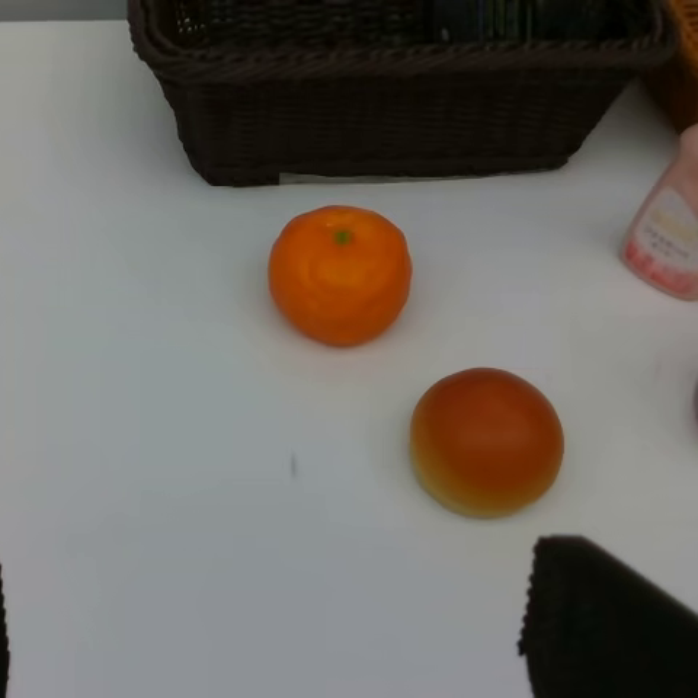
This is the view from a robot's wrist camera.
> Can you estimate how wide the tangerine actually is?
A. 6.8cm
B. 10.9cm
C. 4.3cm
D. 17.4cm
A.
> Is the tangerine nearer the camera than the red-orange fruit, or is it the reverse?
A. the tangerine
B. the red-orange fruit
B.
> The red-orange fruit less wide than 5cm?
A. Yes
B. No
B.
